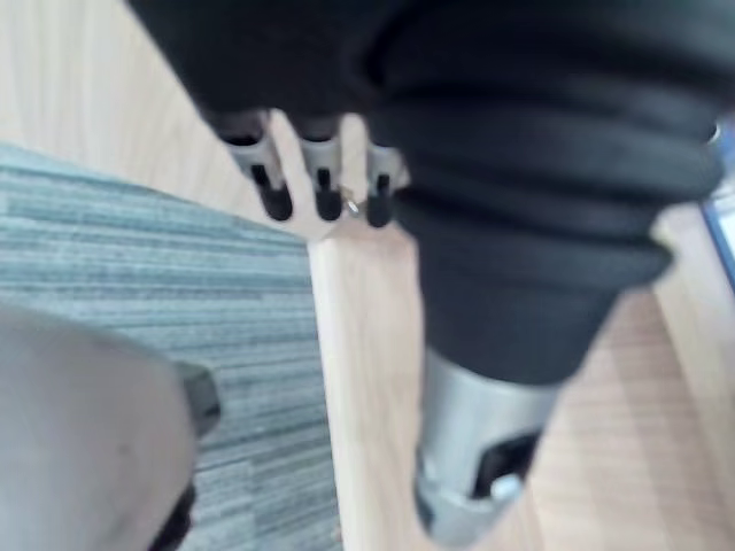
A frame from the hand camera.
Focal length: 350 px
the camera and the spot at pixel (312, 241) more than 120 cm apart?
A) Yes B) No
B) No

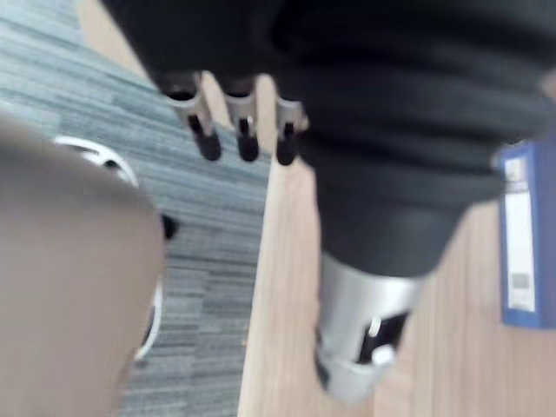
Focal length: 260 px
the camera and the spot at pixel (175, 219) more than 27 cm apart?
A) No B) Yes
B) Yes

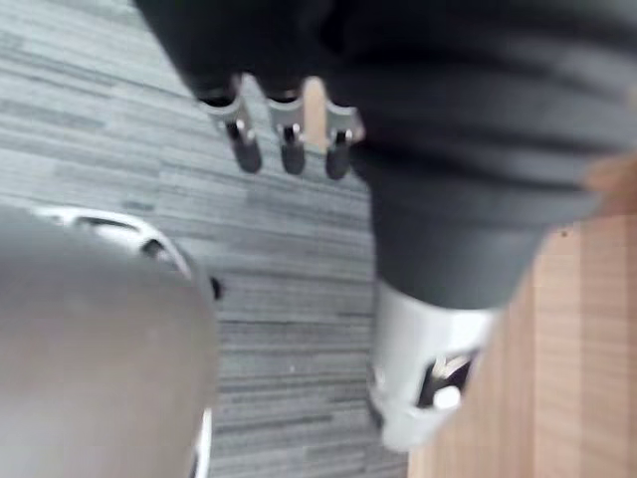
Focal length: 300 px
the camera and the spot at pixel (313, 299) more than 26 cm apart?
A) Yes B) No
A) Yes

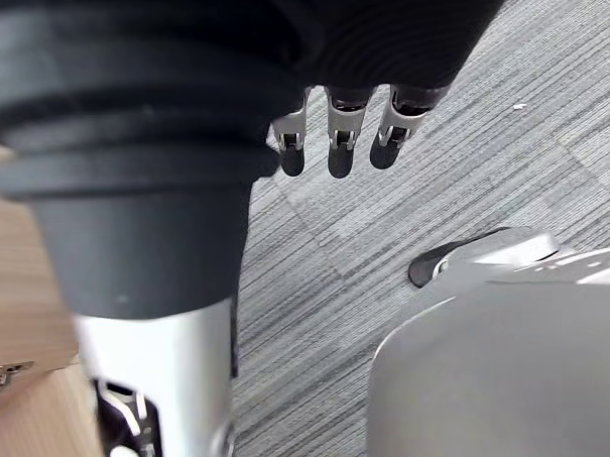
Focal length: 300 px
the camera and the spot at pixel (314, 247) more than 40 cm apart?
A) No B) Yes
B) Yes

